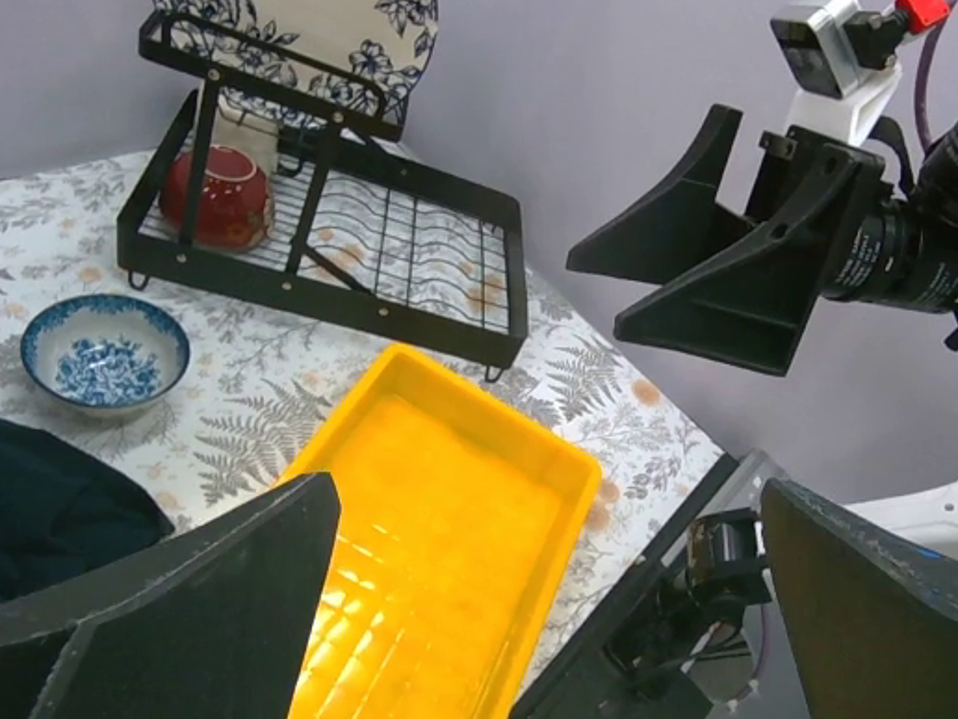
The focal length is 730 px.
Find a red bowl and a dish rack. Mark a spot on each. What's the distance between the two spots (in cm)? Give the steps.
Red bowl: pixel (236, 214), depth ≈ 72.4 cm
Dish rack: pixel (396, 249), depth ≈ 87.6 cm
Offset in the image plane ≈ 12.8 cm
Depth offset = 87.6 - 72.4 = 15.2 cm
Total distance = √(offset in the image plane² + depth offset²) = √(12.8² + 15.2²) = 19.9 cm
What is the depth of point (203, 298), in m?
0.723
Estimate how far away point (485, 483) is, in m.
0.729
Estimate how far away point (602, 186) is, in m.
0.907
